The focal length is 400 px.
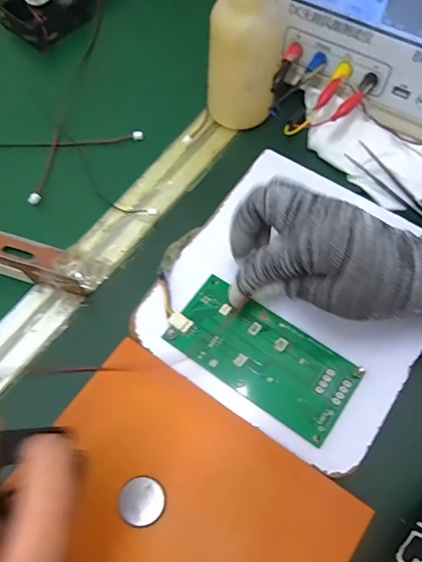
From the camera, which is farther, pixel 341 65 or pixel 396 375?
pixel 341 65

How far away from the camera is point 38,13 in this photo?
1.556 feet

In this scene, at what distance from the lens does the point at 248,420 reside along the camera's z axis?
26.6 centimetres

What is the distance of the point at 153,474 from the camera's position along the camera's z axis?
0.24 metres

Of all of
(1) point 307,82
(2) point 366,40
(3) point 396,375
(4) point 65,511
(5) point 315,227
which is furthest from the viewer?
(1) point 307,82

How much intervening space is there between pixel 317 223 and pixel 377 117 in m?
0.21

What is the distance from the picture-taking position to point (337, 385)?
27.5cm

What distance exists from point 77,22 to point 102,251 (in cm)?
31.7

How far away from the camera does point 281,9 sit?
376 millimetres

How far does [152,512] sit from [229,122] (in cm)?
34.7

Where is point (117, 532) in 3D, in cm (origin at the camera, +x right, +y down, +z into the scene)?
(-5.6, 15.2, 22.3)

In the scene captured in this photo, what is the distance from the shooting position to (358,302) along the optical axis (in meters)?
0.24

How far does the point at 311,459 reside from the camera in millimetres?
254

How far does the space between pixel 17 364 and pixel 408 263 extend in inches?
11.13

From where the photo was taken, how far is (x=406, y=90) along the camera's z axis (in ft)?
1.19

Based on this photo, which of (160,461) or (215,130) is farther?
(215,130)

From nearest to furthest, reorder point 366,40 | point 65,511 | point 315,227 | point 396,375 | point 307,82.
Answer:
point 65,511, point 315,227, point 396,375, point 366,40, point 307,82

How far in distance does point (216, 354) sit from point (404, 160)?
9.76 inches

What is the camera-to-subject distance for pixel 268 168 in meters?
0.36

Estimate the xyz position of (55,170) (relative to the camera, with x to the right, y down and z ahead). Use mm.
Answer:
(-148, -103, 392)

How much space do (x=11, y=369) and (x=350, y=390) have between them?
253mm

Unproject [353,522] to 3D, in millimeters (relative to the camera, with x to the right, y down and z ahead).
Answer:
(88, 150, 231)

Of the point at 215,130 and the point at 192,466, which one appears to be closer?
the point at 192,466
